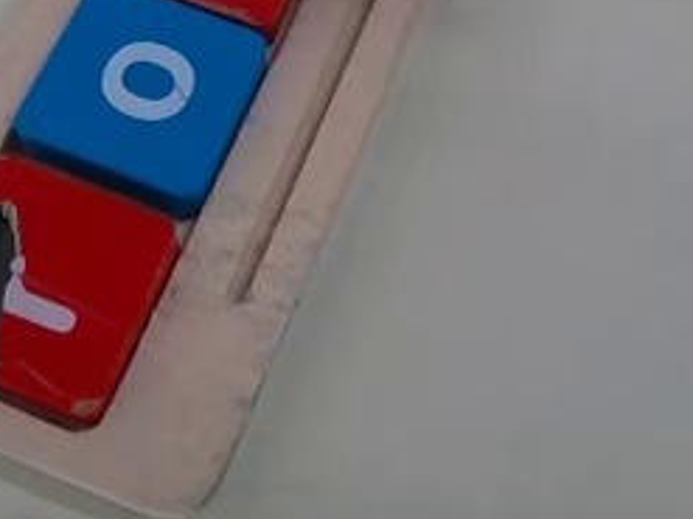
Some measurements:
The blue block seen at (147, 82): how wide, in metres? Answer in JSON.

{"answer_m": 0.030}

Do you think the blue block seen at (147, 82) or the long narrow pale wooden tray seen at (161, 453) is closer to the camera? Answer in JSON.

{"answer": "long narrow pale wooden tray"}

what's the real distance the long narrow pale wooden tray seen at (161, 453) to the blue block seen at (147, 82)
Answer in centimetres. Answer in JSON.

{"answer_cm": 5.6}

